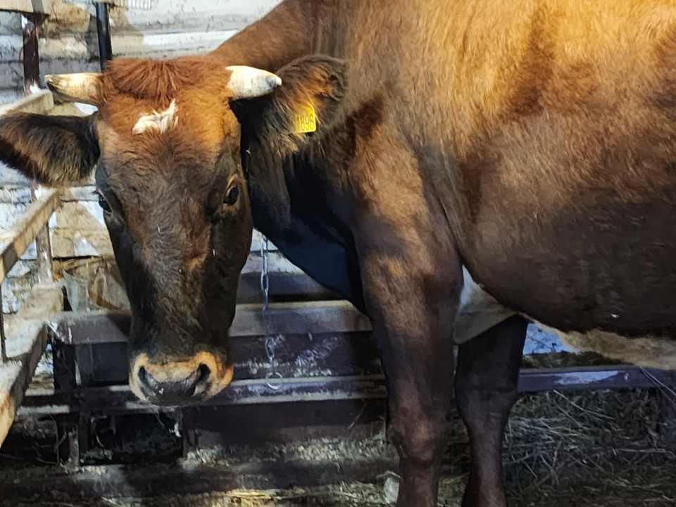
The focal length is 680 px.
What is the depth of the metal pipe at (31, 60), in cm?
271.5
